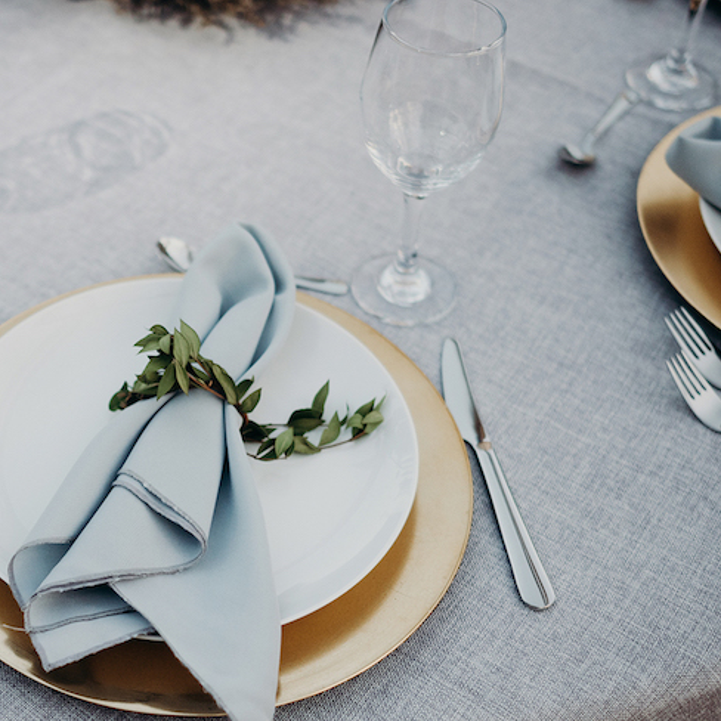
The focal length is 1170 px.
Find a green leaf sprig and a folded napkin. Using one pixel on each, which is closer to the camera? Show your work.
Green leaf sprig: at (243, 396), depth ≈ 68.1 cm
Folded napkin: at (173, 510), depth ≈ 61.1 cm
Compare the depths: 61.1 < 68.1
Answer: folded napkin
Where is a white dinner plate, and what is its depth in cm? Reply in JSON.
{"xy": [70, 407], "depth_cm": 71.3}
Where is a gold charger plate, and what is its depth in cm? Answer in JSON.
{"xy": [152, 665], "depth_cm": 61.8}
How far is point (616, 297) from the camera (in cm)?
83.8
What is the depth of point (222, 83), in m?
1.03
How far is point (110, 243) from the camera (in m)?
0.88
